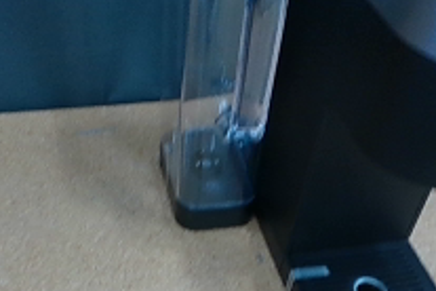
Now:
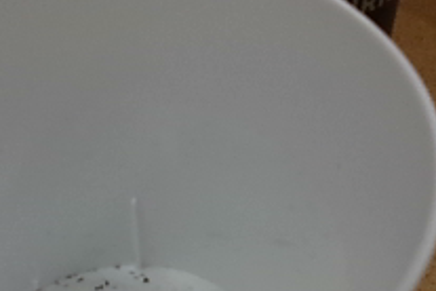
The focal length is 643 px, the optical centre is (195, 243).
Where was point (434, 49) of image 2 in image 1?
out of view
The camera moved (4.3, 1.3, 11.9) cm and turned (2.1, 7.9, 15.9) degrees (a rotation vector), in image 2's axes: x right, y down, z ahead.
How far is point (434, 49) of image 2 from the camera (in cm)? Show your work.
In image 1: out of view, so can't triangulate
Depth by eye ≈ 70.0 cm
